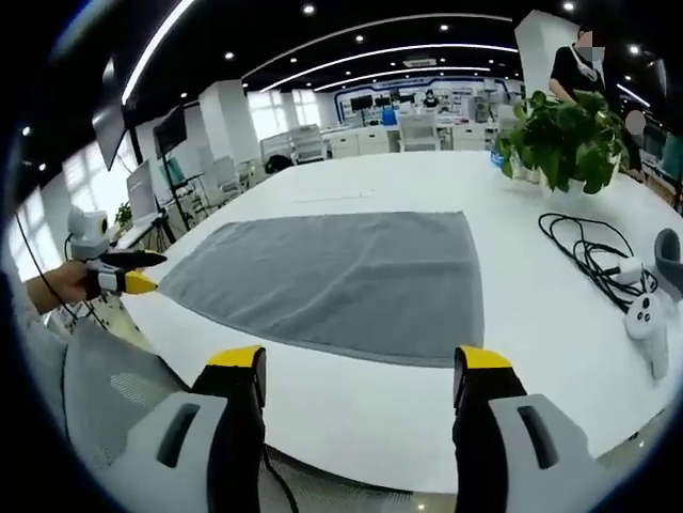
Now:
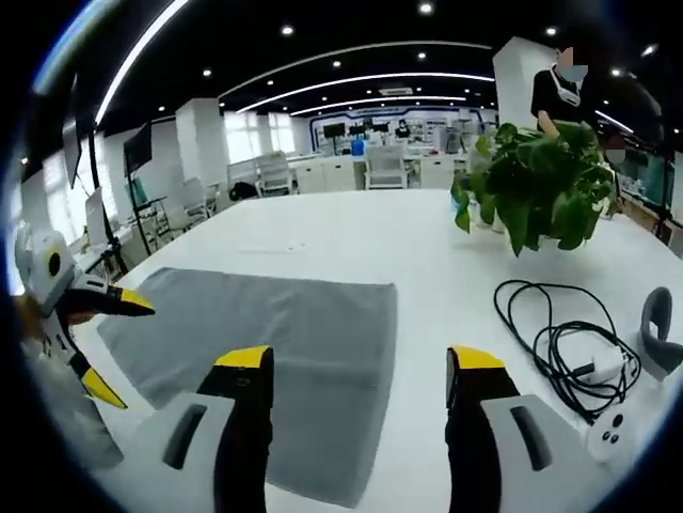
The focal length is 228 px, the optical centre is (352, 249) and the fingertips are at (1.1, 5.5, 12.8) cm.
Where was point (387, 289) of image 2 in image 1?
[458, 215]
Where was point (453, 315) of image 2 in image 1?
[510, 232]
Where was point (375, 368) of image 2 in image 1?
[466, 260]
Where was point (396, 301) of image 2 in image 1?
[467, 223]
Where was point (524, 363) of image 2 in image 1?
[568, 263]
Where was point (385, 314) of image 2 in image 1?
[462, 231]
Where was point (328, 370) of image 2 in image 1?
[429, 265]
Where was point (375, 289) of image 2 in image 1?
[448, 215]
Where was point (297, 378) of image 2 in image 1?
[404, 274]
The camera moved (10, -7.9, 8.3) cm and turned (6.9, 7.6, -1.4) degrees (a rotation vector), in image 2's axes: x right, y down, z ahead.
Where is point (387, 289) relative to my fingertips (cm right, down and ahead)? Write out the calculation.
Match in image 1: (458, 215)
Lens distortion: too large to triangulate
Estimated depth ≈ 37.8 cm
Right of the camera ≈ 6.0 cm
Down from the camera ≈ 6.6 cm
Offset = (right, down, depth) - fingertips = (6.0, 6.6, 37.8) - (1.1, 5.5, 12.8) = (4.9, 1.1, 25.0) cm
Would the fingertips close on that exact spot? no
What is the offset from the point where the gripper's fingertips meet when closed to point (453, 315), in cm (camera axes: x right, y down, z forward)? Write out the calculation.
Match in image 1: (510, 232)
Lens distortion: too large to triangulate
Estimated depth ≈ 30.1 cm
Right of the camera ≈ 14.8 cm
Down from the camera ≈ 9.7 cm
Offset = (right, down, depth) - fingertips = (14.8, 9.7, 30.1) - (1.1, 5.5, 12.8) = (13.7, 4.2, 17.3) cm
Would the fingertips close on that exact spot? no
